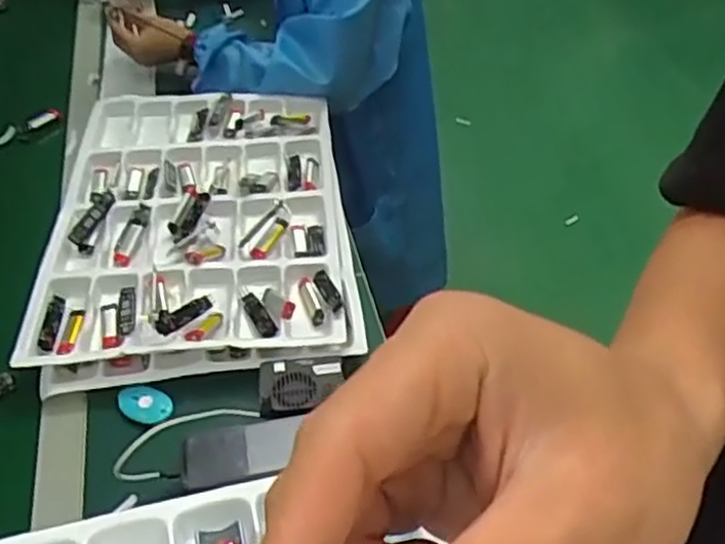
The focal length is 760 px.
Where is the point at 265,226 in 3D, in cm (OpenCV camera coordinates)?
(-10.5, -4.9, 81.2)

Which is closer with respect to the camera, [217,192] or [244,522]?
[244,522]

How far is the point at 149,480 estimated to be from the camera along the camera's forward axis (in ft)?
2.065

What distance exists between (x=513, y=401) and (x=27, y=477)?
73.9 centimetres

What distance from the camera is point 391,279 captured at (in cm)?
145.8

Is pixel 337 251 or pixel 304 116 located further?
pixel 304 116

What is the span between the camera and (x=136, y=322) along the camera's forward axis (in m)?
0.715

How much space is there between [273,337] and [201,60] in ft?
1.639

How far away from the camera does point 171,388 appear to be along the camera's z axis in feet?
2.319

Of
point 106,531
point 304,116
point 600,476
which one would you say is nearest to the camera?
point 600,476

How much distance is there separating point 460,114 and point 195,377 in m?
1.604

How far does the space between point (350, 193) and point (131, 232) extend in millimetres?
413

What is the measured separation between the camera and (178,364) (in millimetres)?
702

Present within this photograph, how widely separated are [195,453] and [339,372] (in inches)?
6.12

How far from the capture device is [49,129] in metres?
1.006

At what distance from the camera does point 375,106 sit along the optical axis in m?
1.099

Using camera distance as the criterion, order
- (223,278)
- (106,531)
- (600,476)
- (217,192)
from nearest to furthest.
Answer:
(600,476), (106,531), (223,278), (217,192)

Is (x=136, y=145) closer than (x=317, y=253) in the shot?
No

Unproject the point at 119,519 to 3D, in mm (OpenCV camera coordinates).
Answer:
(-143, 146, 445)

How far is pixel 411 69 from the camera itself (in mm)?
1148

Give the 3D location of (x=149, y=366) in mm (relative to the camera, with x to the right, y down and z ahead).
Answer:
(-202, 90, 716)

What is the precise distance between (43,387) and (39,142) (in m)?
0.433

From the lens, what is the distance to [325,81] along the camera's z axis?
3.237 ft
